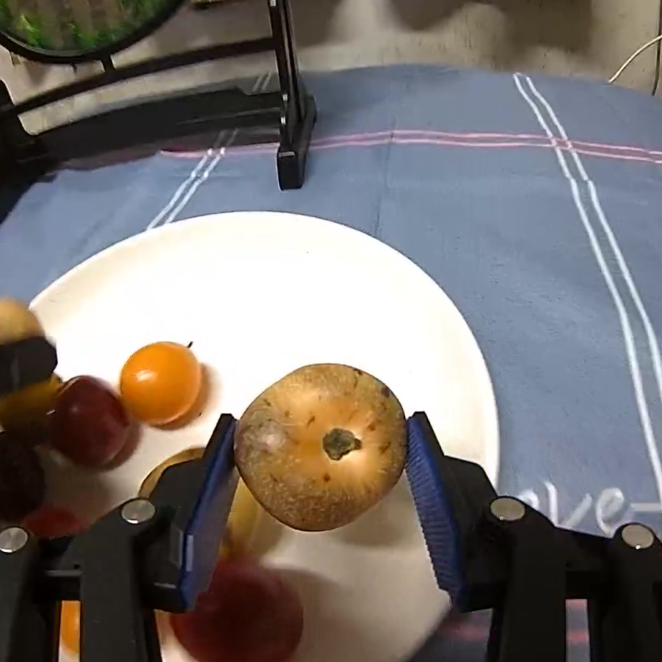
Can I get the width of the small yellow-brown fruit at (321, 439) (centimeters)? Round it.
4 centimeters

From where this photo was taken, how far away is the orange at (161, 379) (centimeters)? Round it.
18 centimeters

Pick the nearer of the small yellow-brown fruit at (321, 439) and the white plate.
the small yellow-brown fruit

